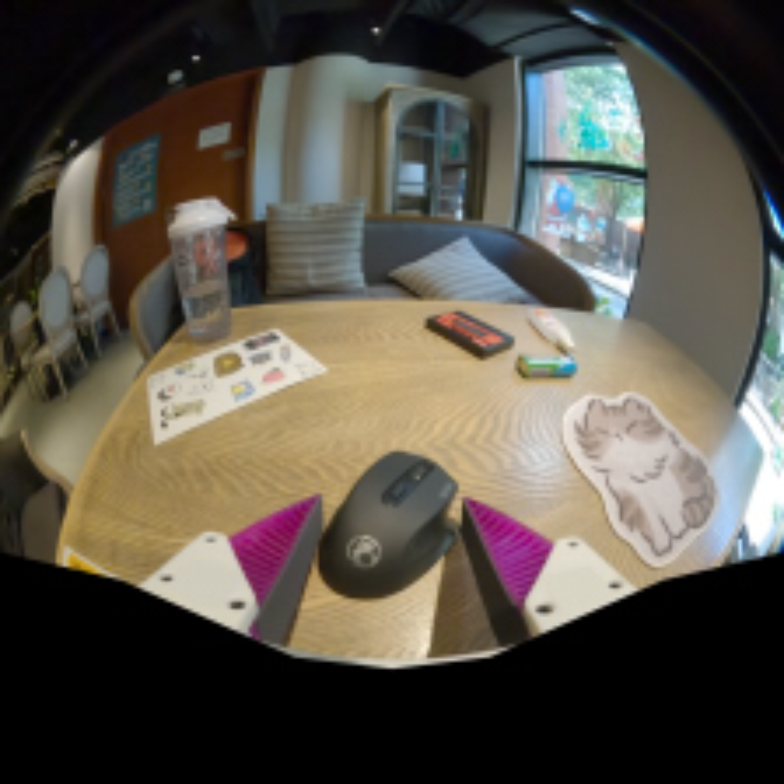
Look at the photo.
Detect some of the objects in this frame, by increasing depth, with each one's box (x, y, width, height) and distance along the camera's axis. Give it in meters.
1. black computer mouse: [318, 452, 140, 146], 0.167 m
2. clear plastic cup: [168, 200, 66, 143], 0.299 m
3. white sticker sheet: [147, 329, 179, 115], 0.308 m
4. green battery: [518, 354, 60, 24], 0.368 m
5. black and red box: [427, 312, 87, 45], 0.437 m
6. white small tube: [528, 308, 46, 46], 0.483 m
7. striped pillow: [266, 200, 98, 94], 1.142 m
8. striped pillow: [388, 238, 148, 66], 1.221 m
9. gray sofa: [130, 217, 465, 140], 1.277 m
10. wooden display cabinet: [374, 84, 112, 136], 1.713 m

